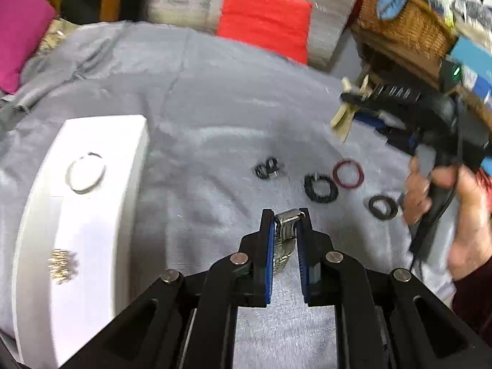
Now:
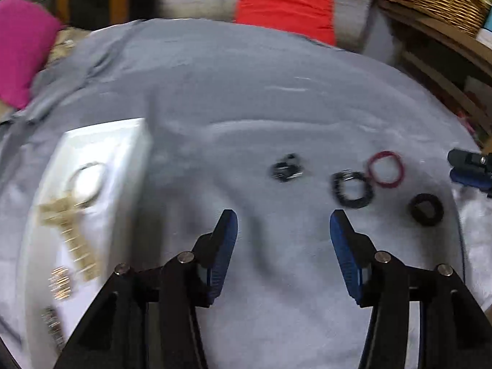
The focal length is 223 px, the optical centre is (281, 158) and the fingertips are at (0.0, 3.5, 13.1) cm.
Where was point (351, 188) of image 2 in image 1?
[320, 187]
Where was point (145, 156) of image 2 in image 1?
[144, 150]
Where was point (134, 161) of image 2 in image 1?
[138, 153]
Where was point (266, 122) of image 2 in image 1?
[247, 129]
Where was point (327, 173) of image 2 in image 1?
[300, 174]
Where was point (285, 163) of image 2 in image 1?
[265, 165]
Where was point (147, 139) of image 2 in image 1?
[146, 135]
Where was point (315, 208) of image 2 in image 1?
[291, 203]
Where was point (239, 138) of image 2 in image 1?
[225, 141]
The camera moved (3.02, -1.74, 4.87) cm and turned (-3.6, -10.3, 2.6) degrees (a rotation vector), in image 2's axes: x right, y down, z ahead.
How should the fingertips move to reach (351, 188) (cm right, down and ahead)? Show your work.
Same point in image 1: (320, 187)
Lens distortion: small
Without the rotation = (320, 187) rotated by (3.6, 10.3, -2.6) degrees = (364, 171)
Shift in y = 171 − 188 = -17 px
Pixels from centre = 171 − 158 = 13 px
Depth = (focal length × move down − pixels from centre × move ahead) ÷ shift = (223 × (-1.74) − 13 × 4.87) ÷ (-17) = (-388.02 − 63.31) ÷ (-17) = -451.33 ÷ (-17) = 26.5 cm
Right of the camera ≈ 8.7 cm
Down from the camera ≈ 3.7 cm
Offset = (right, down, depth) − fingertips = (8.7, 3.7, 26.5) − (0.0, 3.5, 13.1) = (8.7, 0.2, 13.4) cm
Between the fingers? no
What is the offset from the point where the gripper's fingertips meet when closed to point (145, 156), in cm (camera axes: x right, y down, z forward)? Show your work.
Same point in image 1: (144, 150)
Lens distortion: large, but it has little effect on this depth
Without the rotation = (144, 150) rotated by (3.6, 10.3, -2.6) degrees = (193, 142)
Shift in x = 193 − 145 = 48 px
Pixels from centre = 193 − 281 = -88 px
Depth = (focal length × move right − pixels from centre × move ahead) ÷ shift = (223 × 3.02 − (-88) × 4.87) ÷ 48 = (673.46 − (-428.56)) ÷ 48 = 1102.02 ÷ 48 = 23.0 cm
Right of the camera ≈ -16.2 cm
Down from the camera ≈ -0.3 cm
Offset = (right, down, depth) − fingertips = (-16.2, -0.3, 23.0) − (0.0, 3.5, 13.1) = (-16.2, -3.8, 9.9) cm
Between the fingers? no
